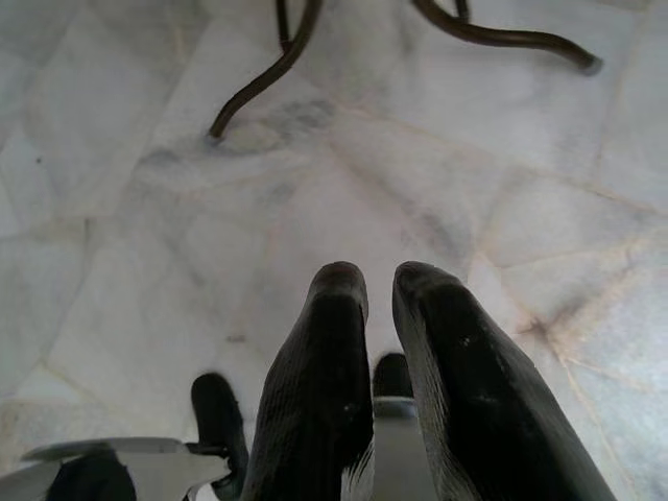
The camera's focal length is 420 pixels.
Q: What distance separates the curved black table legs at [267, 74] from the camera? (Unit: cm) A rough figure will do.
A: Estimated at 64 cm.
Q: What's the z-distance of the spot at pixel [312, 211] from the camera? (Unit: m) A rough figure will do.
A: Estimated at 0.72 m.
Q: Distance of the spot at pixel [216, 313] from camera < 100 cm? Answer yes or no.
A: yes
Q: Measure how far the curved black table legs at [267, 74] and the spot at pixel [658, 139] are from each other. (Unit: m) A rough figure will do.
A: 0.59 m or so.
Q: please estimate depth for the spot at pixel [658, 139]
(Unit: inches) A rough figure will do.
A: 24 in from the camera.
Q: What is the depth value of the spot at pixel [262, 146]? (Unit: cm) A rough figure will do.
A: 77 cm.
